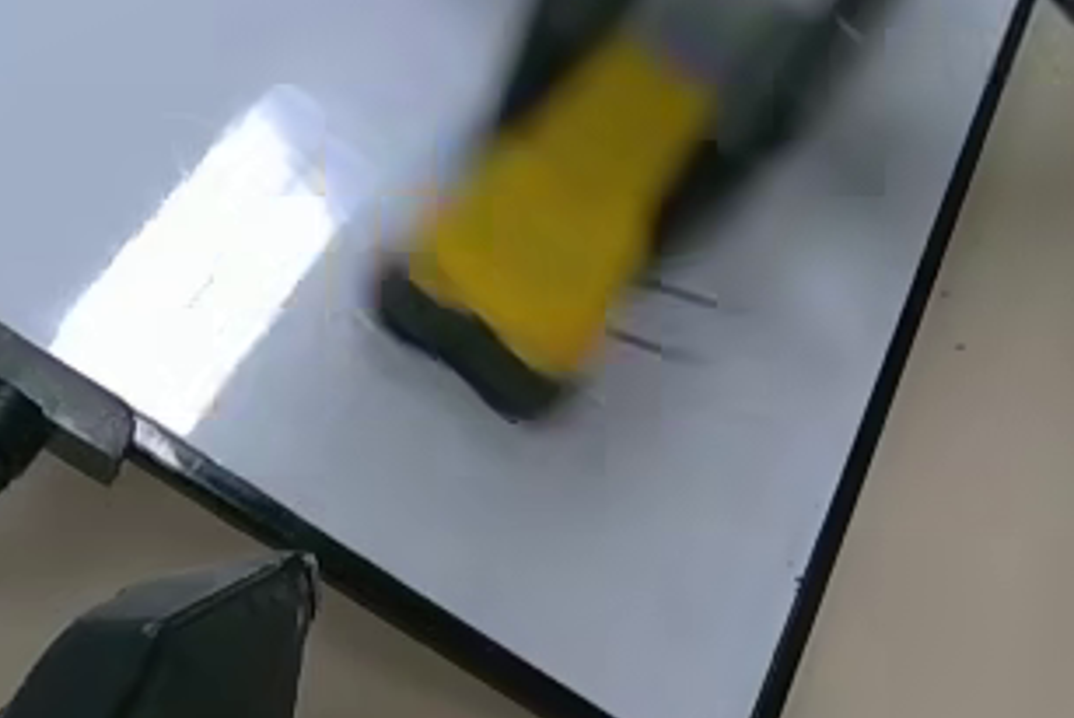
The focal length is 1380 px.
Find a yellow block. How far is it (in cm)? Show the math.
Location: (540, 239)
Edges: (493, 143), (648, 246)
Apparent size = √((648 - 493)² + (246 - 143)²) = 186 px
True size ≈ 2.9 cm
Distance from the camera = focal length · true size / apparent size = 1380 · 2.9 / 186 = 21.5 cm
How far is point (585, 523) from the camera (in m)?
0.218
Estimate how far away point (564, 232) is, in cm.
21.1
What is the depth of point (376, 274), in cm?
21.3
